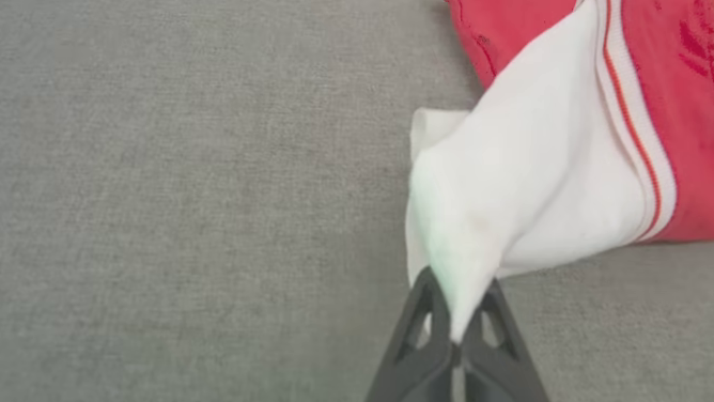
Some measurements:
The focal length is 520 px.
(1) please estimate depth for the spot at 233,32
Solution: approx. 11.5 inches
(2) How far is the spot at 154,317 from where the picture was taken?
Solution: approx. 7.1 inches
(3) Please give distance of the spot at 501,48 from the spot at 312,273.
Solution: approx. 5.9 inches
